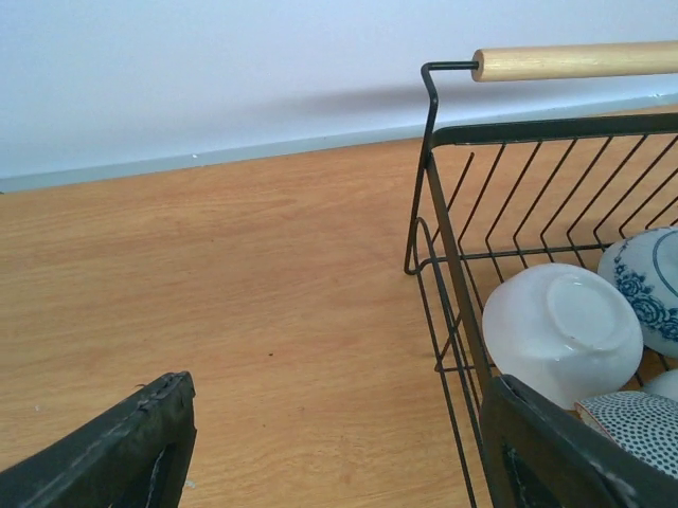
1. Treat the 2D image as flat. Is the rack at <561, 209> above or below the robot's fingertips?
The rack at <561, 209> appears above the robot's fingertips in the 2D image.
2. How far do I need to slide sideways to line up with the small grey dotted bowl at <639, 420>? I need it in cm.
Around 15.6 centimeters to the right.
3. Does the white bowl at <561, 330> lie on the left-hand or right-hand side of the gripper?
Should be right.
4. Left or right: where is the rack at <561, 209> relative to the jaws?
The rack at <561, 209>? right.
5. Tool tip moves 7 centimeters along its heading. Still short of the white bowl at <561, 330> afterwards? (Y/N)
Y.
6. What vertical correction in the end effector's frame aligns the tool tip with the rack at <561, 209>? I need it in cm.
The gripper should go 6.2 centimeters down.
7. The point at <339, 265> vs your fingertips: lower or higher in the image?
The point at <339, 265> is higher in the image.
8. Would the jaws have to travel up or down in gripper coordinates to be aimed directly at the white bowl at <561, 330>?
Move the gripper down.
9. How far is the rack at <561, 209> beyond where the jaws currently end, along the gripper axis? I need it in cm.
30.0 centimeters forward.
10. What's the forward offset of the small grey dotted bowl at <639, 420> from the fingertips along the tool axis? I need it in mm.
Looks like 85 millimeters.
